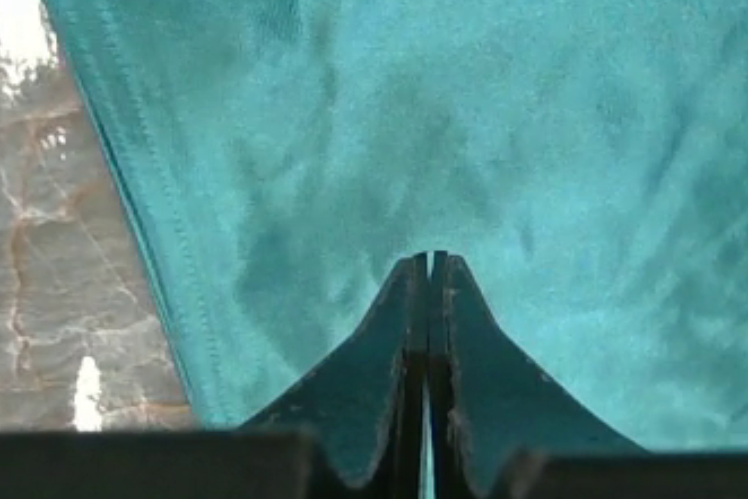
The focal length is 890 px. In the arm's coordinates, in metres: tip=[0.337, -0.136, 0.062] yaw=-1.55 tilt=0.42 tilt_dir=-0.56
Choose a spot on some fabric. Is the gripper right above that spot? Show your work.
Fabric: pixel (722, 37)
Where the gripper would land: (375, 134)
Error right in the image ≈ 0.082 m
Error up in the image ≈ 0.013 m
Image right, in the arm's axes = (cos(yaw), sin(yaw)) = (cos(-1.55), sin(-1.55)) = (0.021, -1.000)
Image up, in the arm's axes = (-sin(yaw), cos(yaw)) = (1.000, 0.021)
Move = error right × image right + error up × image up = 0.082 × (0.021, -1.000) + 0.013 × (1.000, 0.021) = (0.015, -0.082) m
Goal = tip + move = (0.337, -0.136) + (0.015, -0.082) = (0.352, -0.218) m
Distance to move = √(0.015² + (-0.082)²) = 0.083 m
Lined up (within 0.02 m)? 0.083 ≥ 0.02, so no
